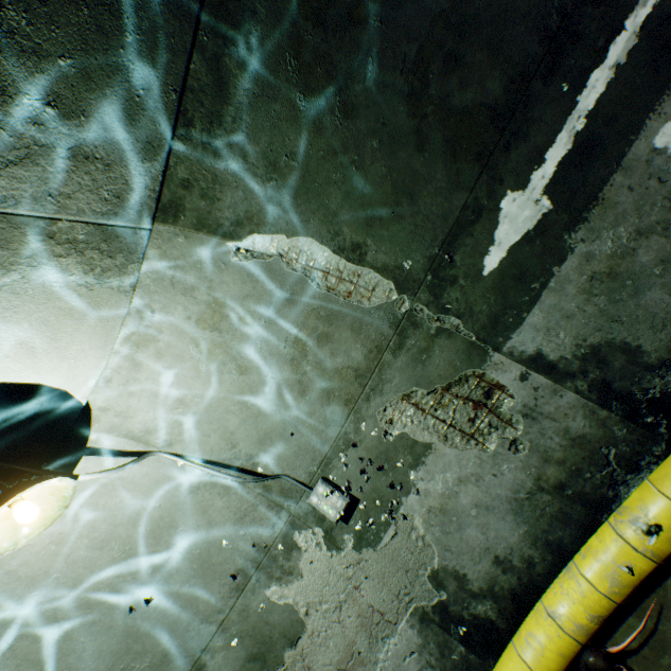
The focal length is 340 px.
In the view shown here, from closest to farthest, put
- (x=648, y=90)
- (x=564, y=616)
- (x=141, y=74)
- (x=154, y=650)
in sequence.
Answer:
(x=141, y=74) → (x=648, y=90) → (x=564, y=616) → (x=154, y=650)

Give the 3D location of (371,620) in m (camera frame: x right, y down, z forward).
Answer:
(0.38, 2.99, 3.56)

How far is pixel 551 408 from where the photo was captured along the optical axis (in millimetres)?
3172

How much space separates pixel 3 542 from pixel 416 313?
132 inches

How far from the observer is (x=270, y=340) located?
341 cm

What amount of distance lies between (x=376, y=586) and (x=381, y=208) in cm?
388

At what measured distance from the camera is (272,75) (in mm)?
2326

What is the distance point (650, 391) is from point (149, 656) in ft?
16.9

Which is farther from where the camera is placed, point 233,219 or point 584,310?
point 584,310

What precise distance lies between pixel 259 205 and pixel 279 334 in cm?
124

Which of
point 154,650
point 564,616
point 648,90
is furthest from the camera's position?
point 154,650

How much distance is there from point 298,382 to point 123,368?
5.30ft

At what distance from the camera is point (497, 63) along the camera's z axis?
106 inches

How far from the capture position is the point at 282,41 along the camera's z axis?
7.39 ft

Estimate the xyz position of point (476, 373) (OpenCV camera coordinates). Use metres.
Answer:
(1.39, 0.38, 3.36)

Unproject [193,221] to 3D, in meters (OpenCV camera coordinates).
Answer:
(-1.06, -0.85, 2.52)

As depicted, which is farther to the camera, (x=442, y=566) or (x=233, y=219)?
(x=442, y=566)

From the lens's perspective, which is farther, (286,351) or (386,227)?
(286,351)

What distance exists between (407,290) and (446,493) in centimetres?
216

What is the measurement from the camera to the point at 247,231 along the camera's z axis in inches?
111

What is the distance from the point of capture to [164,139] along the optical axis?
2.00 metres

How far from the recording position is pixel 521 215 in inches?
116

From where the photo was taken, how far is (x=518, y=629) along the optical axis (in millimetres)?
3163
